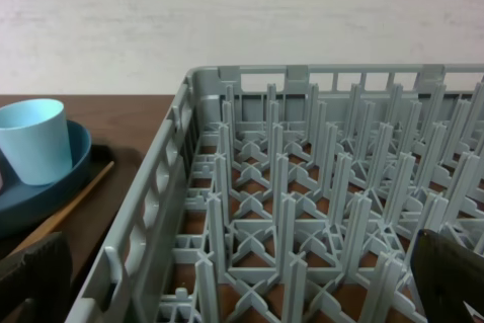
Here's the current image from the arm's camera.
Which side border of the image, right or left, has more space between it and the wooden chopstick seen at column 53, row 221?
right
If I flick the plate seen at column 23, row 203 sideways toward whichever left-or-right border of the image is farthest, does it go left or right?
right
